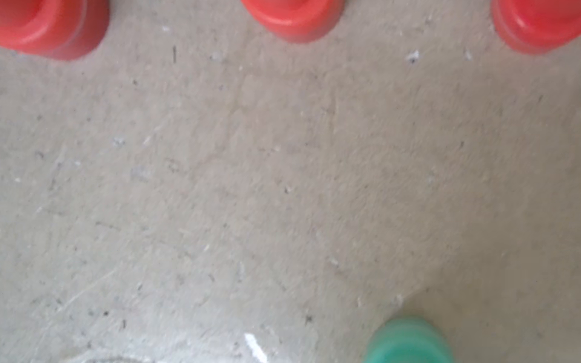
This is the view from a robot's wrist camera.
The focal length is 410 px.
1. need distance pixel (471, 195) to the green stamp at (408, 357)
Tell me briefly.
46 mm
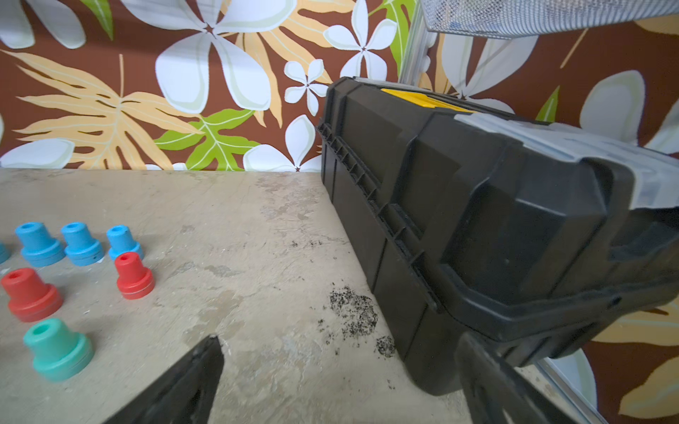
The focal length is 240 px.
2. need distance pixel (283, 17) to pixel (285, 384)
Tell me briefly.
497 mm
